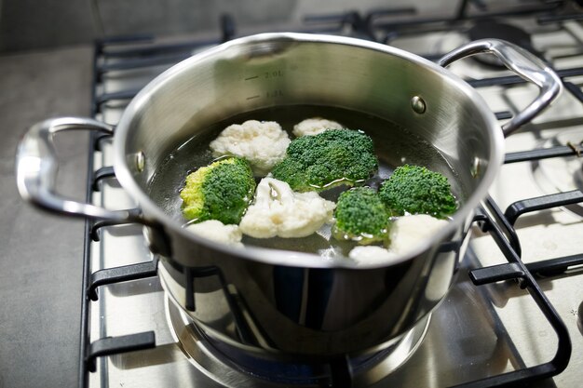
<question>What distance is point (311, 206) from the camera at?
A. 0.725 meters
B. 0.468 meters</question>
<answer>B</answer>
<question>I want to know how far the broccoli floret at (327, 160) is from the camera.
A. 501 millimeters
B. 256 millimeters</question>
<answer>A</answer>
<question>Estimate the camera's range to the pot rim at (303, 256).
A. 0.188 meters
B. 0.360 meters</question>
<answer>B</answer>
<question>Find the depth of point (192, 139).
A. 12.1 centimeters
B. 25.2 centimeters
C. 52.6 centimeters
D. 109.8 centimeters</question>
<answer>C</answer>
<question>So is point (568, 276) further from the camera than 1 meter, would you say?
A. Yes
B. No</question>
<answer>B</answer>
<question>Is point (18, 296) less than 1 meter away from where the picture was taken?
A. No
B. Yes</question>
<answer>B</answer>
